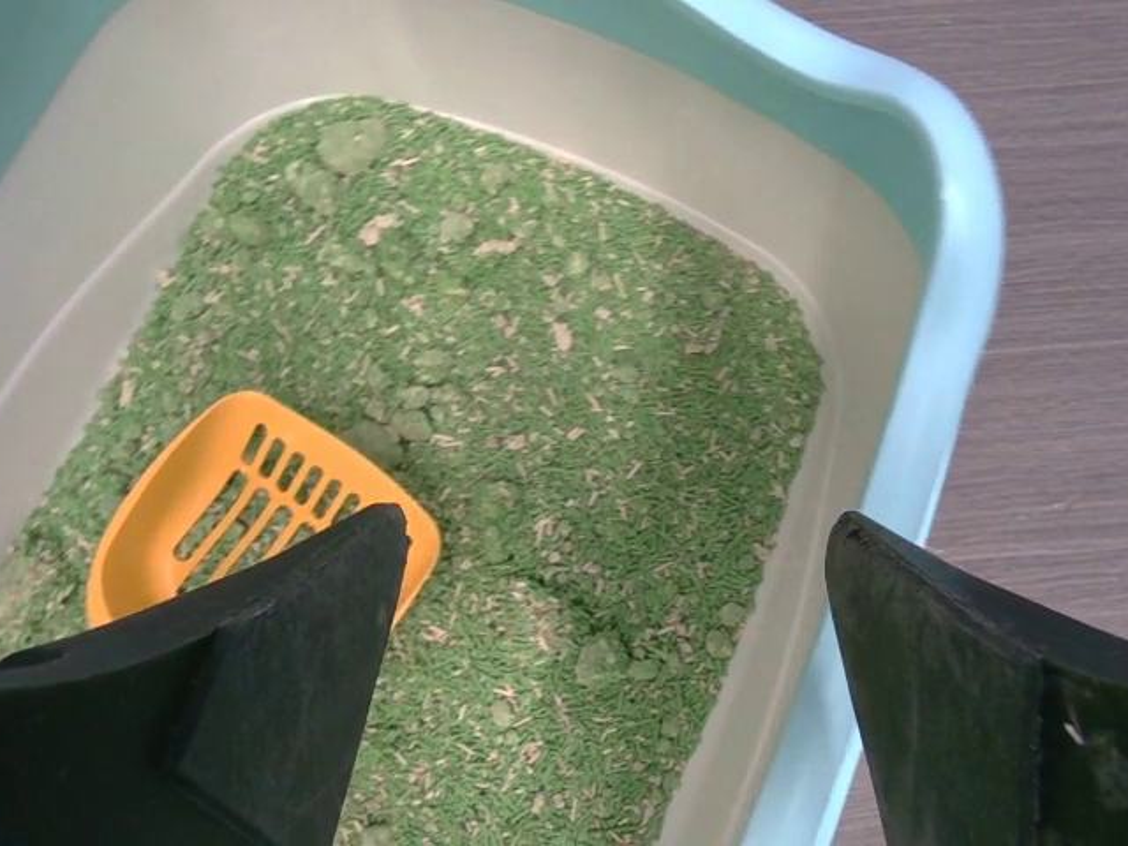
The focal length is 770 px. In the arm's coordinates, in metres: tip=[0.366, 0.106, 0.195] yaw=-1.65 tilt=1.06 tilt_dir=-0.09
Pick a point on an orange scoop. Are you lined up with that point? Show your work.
Orange scoop: pixel (258, 480)
Spot straight below the gripper: (609, 550)
Error right in the image ≈ -0.136 m
Error up in the image ≈ 0.026 m
Image right, in the arm's axes = (cos(yaw), sin(yaw)) = (cos(-1.65), sin(-1.65)) = (-0.079, -0.997)
Image up, in the arm's axes = (-sin(yaw), cos(yaw)) = (0.997, -0.079)
Move = error right * image right + error up * image up = -0.136 * (-0.079, -0.997) + 0.026 * (0.997, -0.079) = (0.037, 0.134) m
Goal = tip + move = (0.366, 0.106) + (0.037, 0.134) = (0.403, 0.240) m
Length of the move = sqrt(0.037^2 + 0.134^2) = 0.139 m
Lined up (within 0.02 m)? 0.139 >= 0.02, so no
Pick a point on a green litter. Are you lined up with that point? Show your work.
Green litter: pixel (423, 282)
Spot straight below the gripper: (609, 550)
Error right in the image ≈ -0.078 m
Error up in the image ≈ 0.111 m
Image right, in the arm's axes = (cos(yaw), sin(yaw)) = (cos(-1.65), sin(-1.65)) = (-0.079, -0.997)
Image up, in the arm's axes = (-sin(yaw), cos(yaw)) = (0.997, -0.079)
Move = error right * image right + error up * image up = -0.078 * (-0.079, -0.997) + 0.111 * (0.997, -0.079) = (0.117, 0.069) m
Goal = tip + move = (0.366, 0.106) + (0.117, 0.069) = (0.483, 0.175) m
Length of the move = sqrt(0.117^2 + 0.069^2) = 0.136 m
Lined up (within 0.02 m)? 0.136 >= 0.02, so no
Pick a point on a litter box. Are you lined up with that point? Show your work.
Litter box: pixel (76, 104)
Spot straight below the gripper: (609, 550)
Error right in the image ≈ -0.192 m
Error up in the image ≈ 0.157 m
Image right, in the arm's axes = (cos(yaw), sin(yaw)) = (cos(-1.65), sin(-1.65)) = (-0.079, -0.997)
Image up, in the arm's axes = (-sin(yaw), cos(yaw)) = (0.997, -0.079)
Move = error right * image right + error up * image up = -0.192 * (-0.079, -0.997) + 0.157 * (0.997, -0.079) = (0.172, 0.179) m
Goal = tip + move = (0.366, 0.106) + (0.172, 0.179) = (0.538, 0.285) m
Length of the move = sqrt(0.172^2 + 0.179^2) = 0.248 m
Lined up (within 0.02 m)? 0.248 >= 0.02, so no
